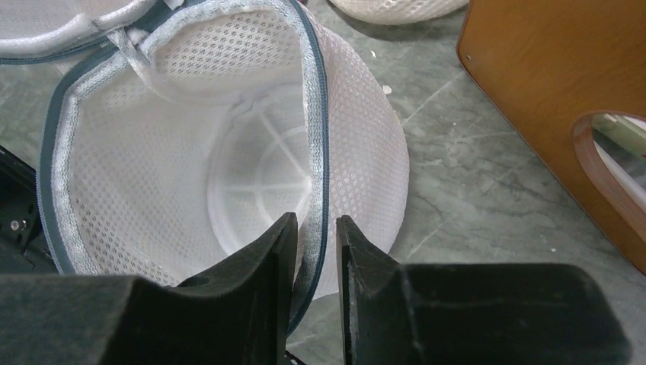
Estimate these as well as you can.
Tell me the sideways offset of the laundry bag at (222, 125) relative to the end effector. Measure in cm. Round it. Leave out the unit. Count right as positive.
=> -7
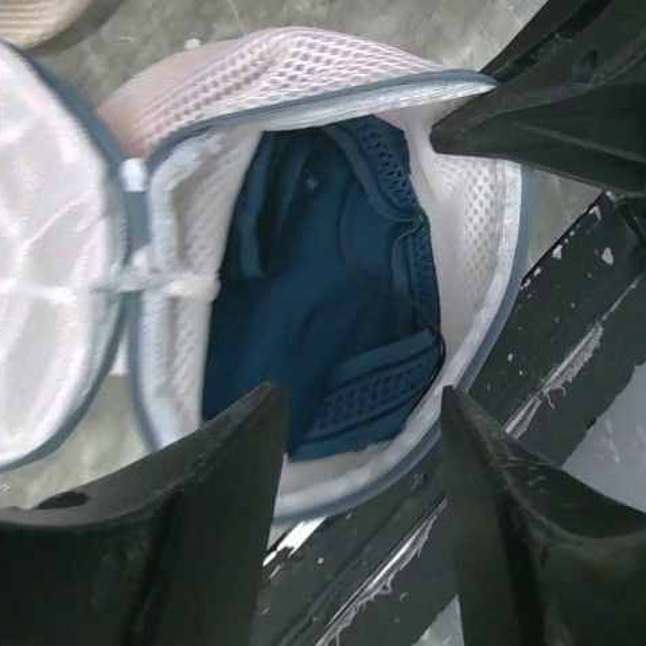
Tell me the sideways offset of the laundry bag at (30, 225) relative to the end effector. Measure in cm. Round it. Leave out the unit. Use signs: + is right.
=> -11
